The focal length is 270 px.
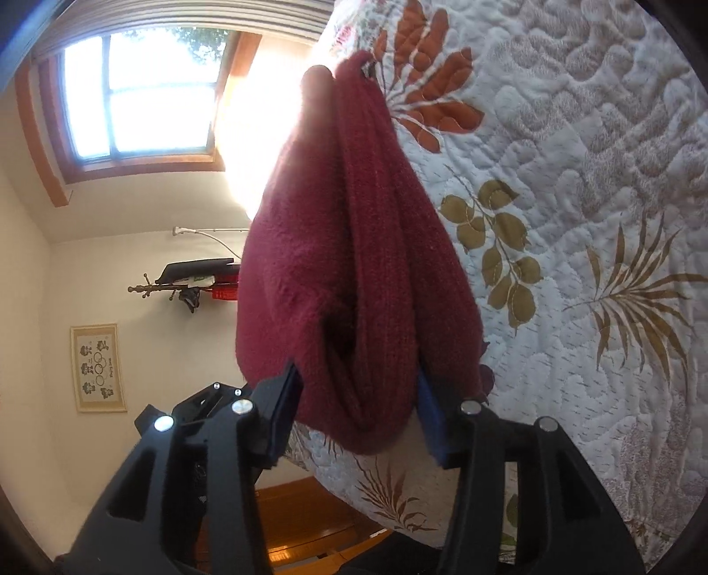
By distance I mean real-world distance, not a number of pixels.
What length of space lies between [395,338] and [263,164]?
96.48 inches

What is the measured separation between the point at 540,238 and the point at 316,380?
0.510 ft

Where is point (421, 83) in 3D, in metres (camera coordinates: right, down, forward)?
(0.050, -0.157, 0.159)

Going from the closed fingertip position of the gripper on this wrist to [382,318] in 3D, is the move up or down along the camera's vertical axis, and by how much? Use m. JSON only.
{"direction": "up", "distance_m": 0.025}

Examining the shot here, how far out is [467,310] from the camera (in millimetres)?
114

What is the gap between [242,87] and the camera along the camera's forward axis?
1371 millimetres

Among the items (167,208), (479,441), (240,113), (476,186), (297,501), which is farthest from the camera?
(167,208)

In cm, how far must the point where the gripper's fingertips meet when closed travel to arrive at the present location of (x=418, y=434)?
8.8

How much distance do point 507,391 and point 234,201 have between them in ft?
9.899

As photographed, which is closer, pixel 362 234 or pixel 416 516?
pixel 362 234

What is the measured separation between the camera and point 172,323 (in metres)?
2.320

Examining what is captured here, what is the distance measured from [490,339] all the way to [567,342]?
5.4cm

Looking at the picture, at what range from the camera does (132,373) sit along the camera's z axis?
1934 millimetres

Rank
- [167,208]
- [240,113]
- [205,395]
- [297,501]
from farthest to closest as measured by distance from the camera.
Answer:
[167,208]
[297,501]
[240,113]
[205,395]

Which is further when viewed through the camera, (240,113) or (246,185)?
(246,185)

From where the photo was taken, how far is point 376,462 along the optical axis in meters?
0.196

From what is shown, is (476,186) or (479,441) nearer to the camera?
(479,441)

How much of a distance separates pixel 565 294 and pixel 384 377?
0.126m

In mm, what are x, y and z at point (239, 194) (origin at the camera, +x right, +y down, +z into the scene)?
(-1199, -991, 2515)

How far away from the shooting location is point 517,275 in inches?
6.03

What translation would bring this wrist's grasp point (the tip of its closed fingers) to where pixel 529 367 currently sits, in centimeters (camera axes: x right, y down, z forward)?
(10.8, 1.2, 1.2)

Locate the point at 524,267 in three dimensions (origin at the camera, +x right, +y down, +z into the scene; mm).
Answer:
(108, -15, 151)

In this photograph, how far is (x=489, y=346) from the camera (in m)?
0.155

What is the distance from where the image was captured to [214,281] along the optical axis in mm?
2376

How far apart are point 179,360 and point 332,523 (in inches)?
86.15

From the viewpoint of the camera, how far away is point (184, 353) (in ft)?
7.544

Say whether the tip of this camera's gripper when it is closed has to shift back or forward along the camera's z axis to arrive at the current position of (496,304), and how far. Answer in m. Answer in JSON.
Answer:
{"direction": "forward", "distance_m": 0.027}
